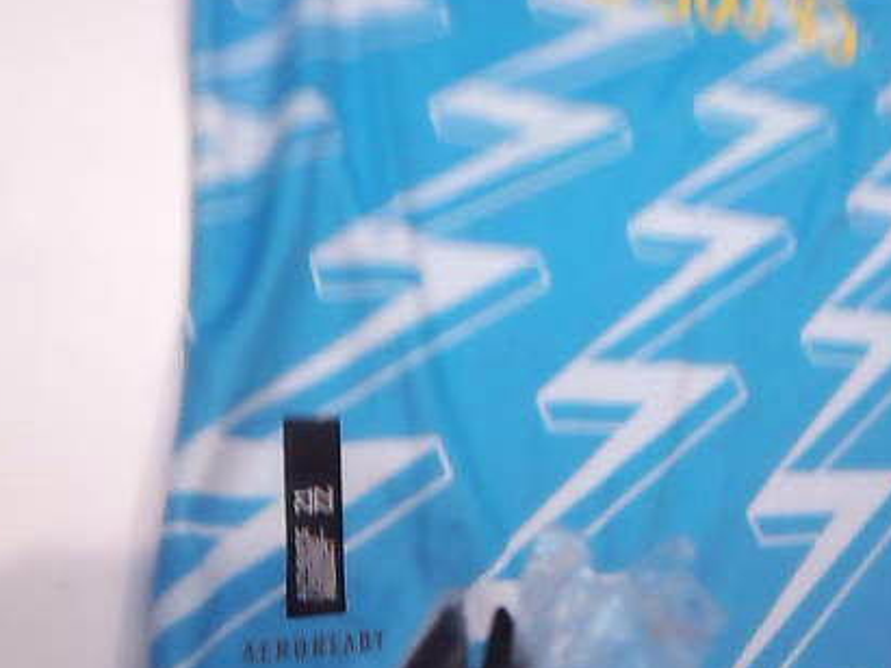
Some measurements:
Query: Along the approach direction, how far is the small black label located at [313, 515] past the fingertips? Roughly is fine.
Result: about 14 centimetres
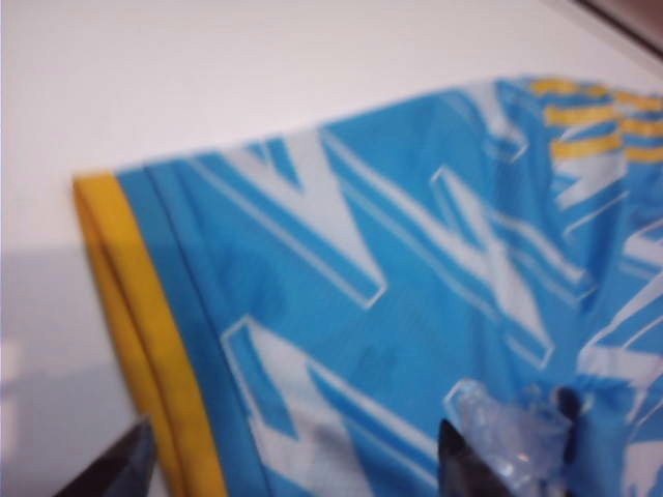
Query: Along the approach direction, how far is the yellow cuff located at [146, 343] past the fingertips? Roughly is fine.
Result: about 4 centimetres
